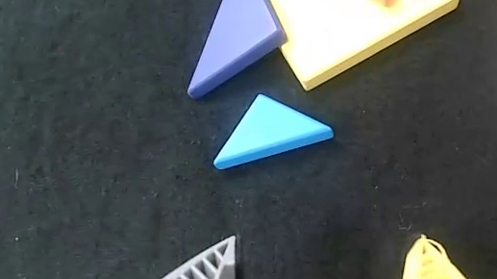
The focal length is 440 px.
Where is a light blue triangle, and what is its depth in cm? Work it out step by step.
Position in the image: (270, 133)
Opposite edges: (258, 94), (275, 154)
Size in pixels = √((275 - 258)² + (154 - 94)²) = 62 px
Physical size ≈ 2.6 cm
Depth = focal length × physical size / size in pixels = 440 × 2.6 / 62 = 18.5 cm
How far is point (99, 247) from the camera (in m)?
0.184
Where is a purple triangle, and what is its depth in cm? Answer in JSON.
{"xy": [238, 29], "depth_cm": 18.3}
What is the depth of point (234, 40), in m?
0.183
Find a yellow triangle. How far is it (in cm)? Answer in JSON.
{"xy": [349, 23], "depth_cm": 17.7}
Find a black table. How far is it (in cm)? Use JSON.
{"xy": [79, 149], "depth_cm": 20.3}
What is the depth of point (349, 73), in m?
0.179
